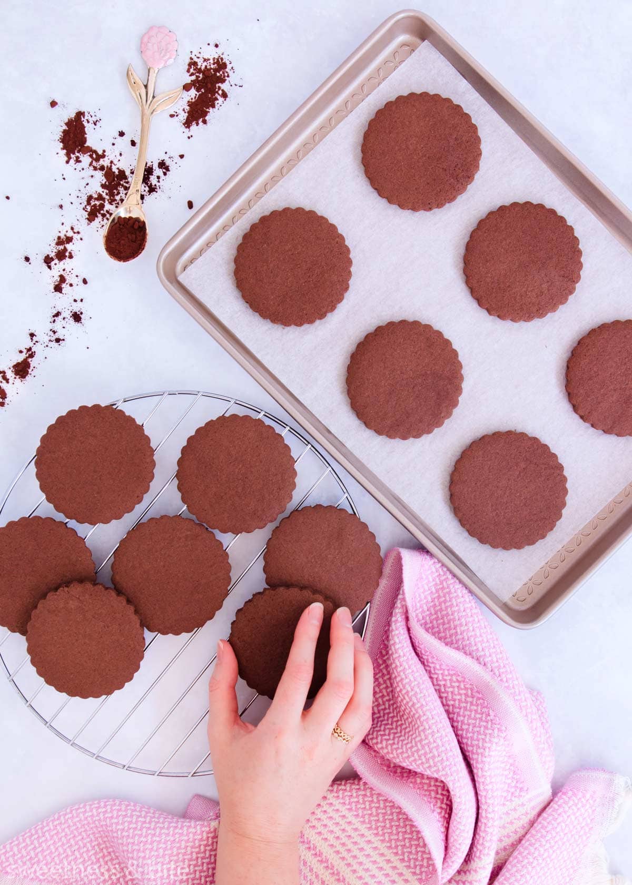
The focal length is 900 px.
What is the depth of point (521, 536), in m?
0.550
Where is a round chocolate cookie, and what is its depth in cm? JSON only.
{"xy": [236, 473], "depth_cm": 54.7}
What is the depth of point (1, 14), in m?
0.576
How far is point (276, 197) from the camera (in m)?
0.552
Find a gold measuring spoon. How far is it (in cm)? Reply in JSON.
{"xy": [149, 105], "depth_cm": 57.2}
